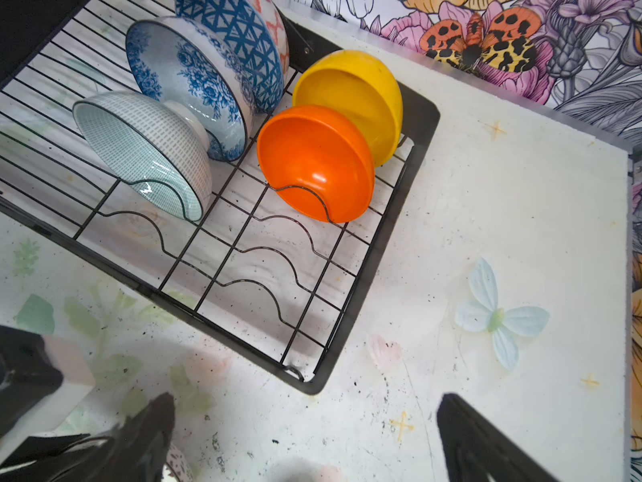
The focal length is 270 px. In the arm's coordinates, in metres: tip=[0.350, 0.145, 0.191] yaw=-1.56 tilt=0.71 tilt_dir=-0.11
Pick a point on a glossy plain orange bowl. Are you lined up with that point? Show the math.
Glossy plain orange bowl: pixel (313, 149)
Going straight down, the gripper lands at: (285, 354)
Gap right in the picture ≈ 0.022 m
Gap up in the picture ≈ 0.177 m
Picture right, in the arm's axes = (cos(yaw), sin(yaw)) = (cos(-1.56), sin(-1.56)) = (0.011, -1.000)
Picture up, in the arm's axes = (-sin(yaw), cos(yaw)) = (1.000, 0.011)
Move = gap right · picture right + gap up · picture up = 0.022 · (0.011, -1.000) + 0.177 · (1.000, 0.011) = (0.177, -0.020) m
Goal = tip + move = (0.350, 0.145) + (0.177, -0.020) = (0.527, 0.125) m
Distance to move = √(0.177² + (-0.020)²) = 0.178 m
Lined up (within 0.02 m)? 0.178 ≥ 0.02, so no
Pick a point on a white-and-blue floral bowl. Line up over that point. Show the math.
White-and-blue floral bowl: pixel (187, 69)
Going straight down, the gripper lands at: (285, 354)
Gap right in the picture ≈ -0.100 m
Gap up in the picture ≈ 0.256 m
Picture right, in the arm's axes = (cos(yaw), sin(yaw)) = (cos(-1.56), sin(-1.56)) = (0.011, -1.000)
Picture up, in the arm's axes = (-sin(yaw), cos(yaw)) = (1.000, 0.011)
Move = gap right · picture right + gap up · picture up = -0.100 · (0.011, -1.000) + 0.256 · (1.000, 0.011) = (0.255, 0.103) m
Goal = tip + move = (0.350, 0.145) + (0.255, 0.103) = (0.605, 0.248) m
Distance to move = √(0.255² + 0.103²) = 0.275 m
Lined up before the move (within 0.02 m)? 0.275 ≥ 0.02, so no
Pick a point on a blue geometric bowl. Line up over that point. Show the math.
Blue geometric bowl: pixel (230, 17)
Going straight down, the gripper lands at: (285, 354)
Gap right in the picture ≈ -0.050 m
Gap up in the picture ≈ 0.250 m
Picture right, in the arm's axes = (cos(yaw), sin(yaw)) = (cos(-1.56), sin(-1.56)) = (0.011, -1.000)
Picture up, in the arm's axes = (-sin(yaw), cos(yaw)) = (1.000, 0.011)
Move = gap right · picture right + gap up · picture up = -0.050 · (0.011, -1.000) + 0.250 · (1.000, 0.011) = (0.249, 0.053) m
Goal = tip + move = (0.350, 0.145) + (0.249, 0.053) = (0.599, 0.198) m
Distance to move = √(0.249² + 0.053²) = 0.255 m
Lined up before the move (within 0.02 m)? 0.255 ≥ 0.02, so no
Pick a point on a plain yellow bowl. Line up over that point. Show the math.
Plain yellow bowl: pixel (348, 82)
Going straight down, the gripper lands at: (285, 354)
Gap right in the picture ≈ 0.049 m
Gap up in the picture ≈ 0.220 m
Picture right, in the arm's axes = (cos(yaw), sin(yaw)) = (cos(-1.56), sin(-1.56)) = (0.011, -1.000)
Picture up, in the arm's axes = (-sin(yaw), cos(yaw)) = (1.000, 0.011)
Move = gap right · picture right + gap up · picture up = 0.049 · (0.011, -1.000) + 0.220 · (1.000, 0.011) = (0.221, -0.047) m
Goal = tip + move = (0.350, 0.145) + (0.221, -0.047) = (0.571, 0.098) m
Distance to move = √(0.221² + (-0.047)²) = 0.226 m
Lined up before the move (within 0.02 m)? 0.226 ≥ 0.02, so no
